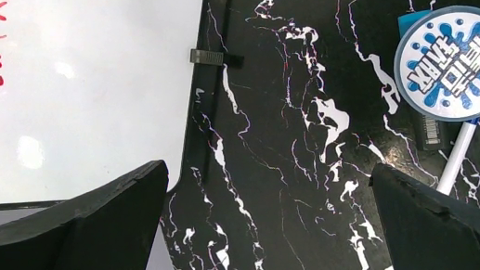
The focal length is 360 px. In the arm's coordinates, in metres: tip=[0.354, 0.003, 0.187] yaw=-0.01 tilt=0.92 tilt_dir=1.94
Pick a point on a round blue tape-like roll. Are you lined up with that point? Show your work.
Round blue tape-like roll: at (457, 59)
Going straight down, the gripper lands at: (364, 138)
Offset right in the picture ≈ 0.069 m
Offset up in the picture ≈ 0.053 m
Picture right, in the arm's axes = (cos(yaw), sin(yaw)) = (cos(-0.01), sin(-0.01)) = (1.000, -0.010)
Picture up, in the arm's axes = (-sin(yaw), cos(yaw)) = (0.010, 1.000)
Move = offset right × picture right + offset up × picture up = 0.069 × (1.000, -0.010) + 0.053 × (0.010, 1.000) = (0.070, 0.052) m
Target = tip + move = (0.354, 0.003) + (0.070, 0.052) = (0.424, 0.055) m
Distance to move = √(0.070² + 0.052²) = 0.087 m
Lined up (within 0.02 m)? 0.087 ≥ 0.02, so no
